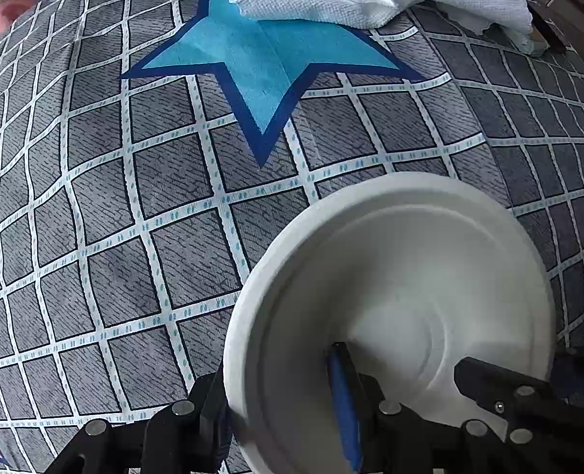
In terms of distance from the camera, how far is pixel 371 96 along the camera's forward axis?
151mm

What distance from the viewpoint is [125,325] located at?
129 mm

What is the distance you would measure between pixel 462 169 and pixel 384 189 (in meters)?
0.091

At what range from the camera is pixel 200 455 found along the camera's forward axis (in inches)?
2.29

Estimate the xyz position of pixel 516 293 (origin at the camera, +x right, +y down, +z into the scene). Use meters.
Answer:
(0.091, 0.020, 0.094)

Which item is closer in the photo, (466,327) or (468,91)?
(466,327)

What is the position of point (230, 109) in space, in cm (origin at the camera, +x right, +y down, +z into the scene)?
(-3.2, -6.9, 14.8)

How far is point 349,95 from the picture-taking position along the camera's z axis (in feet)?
0.495

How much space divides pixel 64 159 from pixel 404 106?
20.5cm

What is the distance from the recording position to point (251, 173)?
14.3 centimetres

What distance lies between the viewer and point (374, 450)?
0.191 feet

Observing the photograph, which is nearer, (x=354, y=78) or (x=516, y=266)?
(x=516, y=266)

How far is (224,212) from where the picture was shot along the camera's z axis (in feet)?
0.457

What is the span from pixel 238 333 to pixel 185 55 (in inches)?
6.62

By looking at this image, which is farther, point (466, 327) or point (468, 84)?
point (468, 84)

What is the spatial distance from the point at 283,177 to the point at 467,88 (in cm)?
13.9

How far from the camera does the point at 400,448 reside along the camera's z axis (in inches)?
2.04

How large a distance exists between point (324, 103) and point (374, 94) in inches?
1.18

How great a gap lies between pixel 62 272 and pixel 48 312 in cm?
2.7

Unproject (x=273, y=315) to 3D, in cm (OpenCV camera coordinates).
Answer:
(-0.6, 2.5, 9.2)

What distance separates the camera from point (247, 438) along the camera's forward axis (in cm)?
7.7
